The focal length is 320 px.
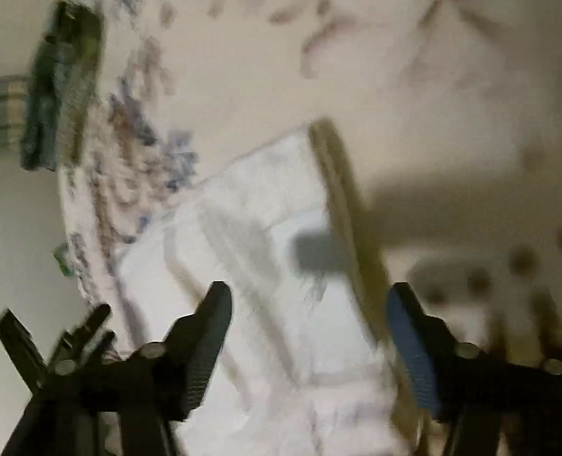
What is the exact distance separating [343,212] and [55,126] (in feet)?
2.332

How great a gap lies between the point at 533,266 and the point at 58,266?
2.389 meters

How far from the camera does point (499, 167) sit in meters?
0.093

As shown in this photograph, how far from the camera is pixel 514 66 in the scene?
7.8cm

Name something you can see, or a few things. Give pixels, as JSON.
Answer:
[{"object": "pants", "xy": [270, 284]}]

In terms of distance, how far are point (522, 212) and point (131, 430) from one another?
13.6 centimetres

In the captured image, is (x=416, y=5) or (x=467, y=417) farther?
(x=416, y=5)

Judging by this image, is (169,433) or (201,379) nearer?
(169,433)

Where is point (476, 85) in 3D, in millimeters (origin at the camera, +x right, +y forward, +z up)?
(72, 91, 52)

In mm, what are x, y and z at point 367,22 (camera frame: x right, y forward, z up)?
(38, 116, 92)

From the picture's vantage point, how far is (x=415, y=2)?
9.9cm

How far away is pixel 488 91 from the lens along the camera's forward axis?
0.290 feet

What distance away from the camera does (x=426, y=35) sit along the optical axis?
0.100 metres

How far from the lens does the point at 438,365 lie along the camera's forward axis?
68 millimetres

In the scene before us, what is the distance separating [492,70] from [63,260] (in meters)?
2.291

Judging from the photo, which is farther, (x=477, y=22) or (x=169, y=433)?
(x=477, y=22)

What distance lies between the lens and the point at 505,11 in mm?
74

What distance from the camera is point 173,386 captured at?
7.0 centimetres
